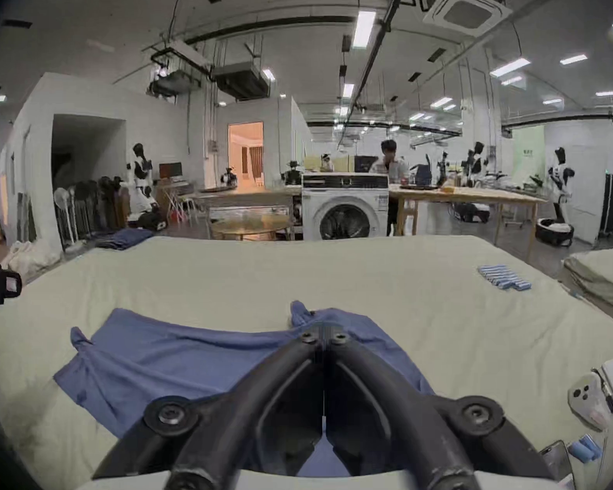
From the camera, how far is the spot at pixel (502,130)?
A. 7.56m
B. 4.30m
B. 4.30m
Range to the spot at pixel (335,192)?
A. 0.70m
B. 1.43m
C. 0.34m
B. 1.43m
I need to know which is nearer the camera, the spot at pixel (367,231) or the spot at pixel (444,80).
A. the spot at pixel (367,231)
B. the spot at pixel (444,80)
A. the spot at pixel (367,231)
